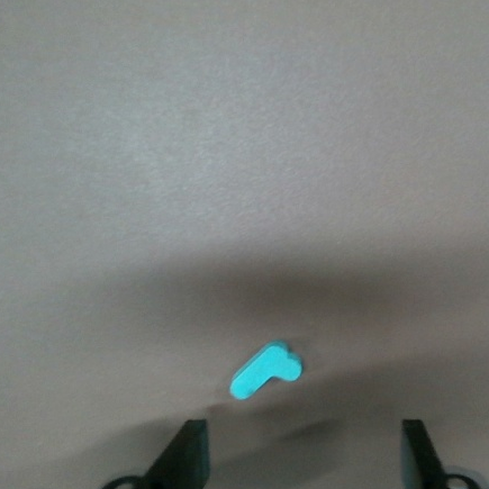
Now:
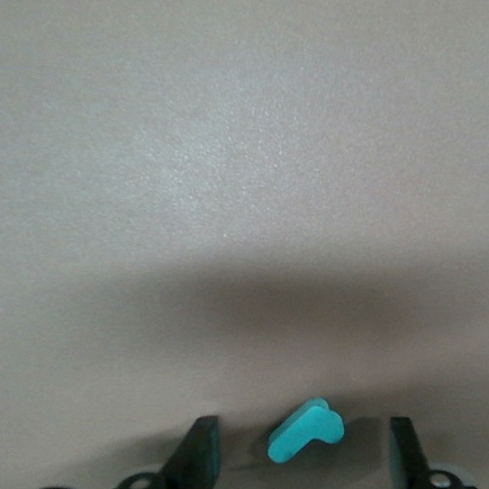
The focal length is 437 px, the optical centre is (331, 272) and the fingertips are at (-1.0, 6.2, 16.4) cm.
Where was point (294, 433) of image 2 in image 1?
[254, 371]
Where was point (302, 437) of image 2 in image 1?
[263, 375]
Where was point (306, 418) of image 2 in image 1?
[265, 358]
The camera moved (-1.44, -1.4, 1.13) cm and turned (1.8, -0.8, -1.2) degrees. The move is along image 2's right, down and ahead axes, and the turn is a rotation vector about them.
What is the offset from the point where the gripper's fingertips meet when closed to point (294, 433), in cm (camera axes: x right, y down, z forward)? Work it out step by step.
In image 1: (254, 371)
Lens distortion: small
With the camera's turn undone = (254, 371) rotated by (-1.8, 0.8, 1.2) degrees = (258, 384)
Disparity in y = 384 − 433 = -49 px
Pixels from centre = 384 − 272 = 112 px
Depth = (focal length × move down − pixels from centre × move ahead) / disparity = (437 × (-1.4) − 112 × 1.13) / (-49) = (-611.8 − 126.56) / (-49) = -738.36 / (-49) = 15.1 cm
Right of the camera = (x − centre x) × depth / focal length = (294 − 331) × 15.1 / 437 = -1.3 cm
Down from the camera = (y − centre y) × depth / focal length = (433 − 272) × 15.1 / 437 = 5.6 cm
From the fingertips = (right, down, depth) − fingertips = (-1.3, 5.6, 15.1) − (-1.0, 6.2, 16.4) = (-0.3, -0.6, -1.3) cm
Is that point where the fingertips would close? yes
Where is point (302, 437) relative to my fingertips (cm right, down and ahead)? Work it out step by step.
In image 1: (263, 375)
Lens distortion: small
With the camera's turn undone = (263, 375) rotated by (-1.8, 0.8, 1.2) degrees = (266, 388)
Disparity in y = 388 − 437 = -49 px
Pixels from centre = 388 − 272 = 116 px
Depth = (focal length × move down − pixels from centre × move ahead) / disparity = (437 × (-1.4) − 116 × 1.13) / (-49) = (-611.8 − 131.08) / (-49) = -742.88 / (-49) = 15.2 cm
Right of the camera = (x − centre x) × depth / focal length = (302 − 331) × 15.2 / 437 = -1.0 cm
Down from the camera = (y − centre y) × depth / focal length = (437 − 272) × 15.2 / 437 = 5.7 cm
From the fingertips = (right, down, depth) − fingertips = (-1.0, 5.7, 15.2) − (-1.0, 6.2, 16.4) = (0.0, -0.5, -1.2) cm
Is that point where the fingertips would close? yes
